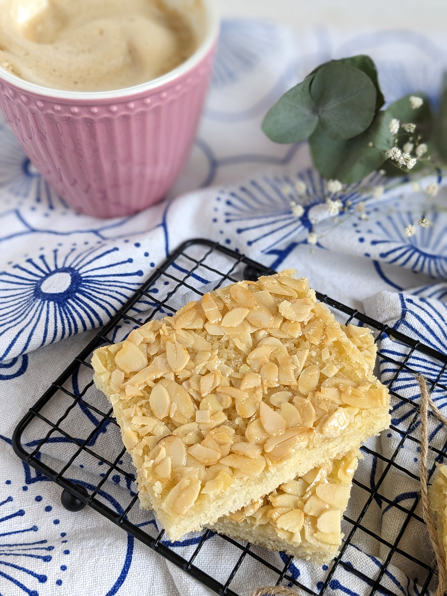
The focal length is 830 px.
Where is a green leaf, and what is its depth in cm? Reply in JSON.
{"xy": [352, 151], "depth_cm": 39.5}
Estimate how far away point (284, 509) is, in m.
0.309
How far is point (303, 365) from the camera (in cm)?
32.4
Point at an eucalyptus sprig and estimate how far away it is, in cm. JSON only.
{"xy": [357, 123], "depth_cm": 38.0}
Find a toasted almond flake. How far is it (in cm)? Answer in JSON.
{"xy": [159, 401], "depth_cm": 31.7}
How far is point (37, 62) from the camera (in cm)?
35.4
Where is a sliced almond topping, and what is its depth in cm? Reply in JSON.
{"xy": [245, 464], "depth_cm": 30.2}
